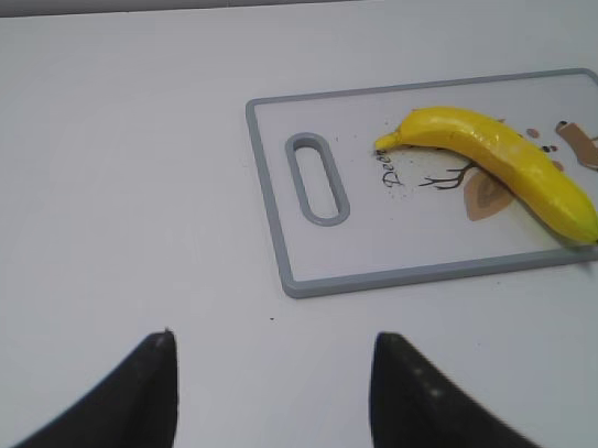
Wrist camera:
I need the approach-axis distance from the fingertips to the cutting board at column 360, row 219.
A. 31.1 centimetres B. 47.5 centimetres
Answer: A
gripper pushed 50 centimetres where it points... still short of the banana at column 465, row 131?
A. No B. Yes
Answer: A
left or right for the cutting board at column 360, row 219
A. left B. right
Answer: B
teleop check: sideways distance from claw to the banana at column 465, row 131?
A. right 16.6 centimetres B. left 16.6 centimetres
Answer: A
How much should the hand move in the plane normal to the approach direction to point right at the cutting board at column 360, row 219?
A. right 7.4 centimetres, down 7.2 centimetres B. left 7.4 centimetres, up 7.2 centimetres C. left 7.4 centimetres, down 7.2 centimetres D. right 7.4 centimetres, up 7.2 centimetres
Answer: A
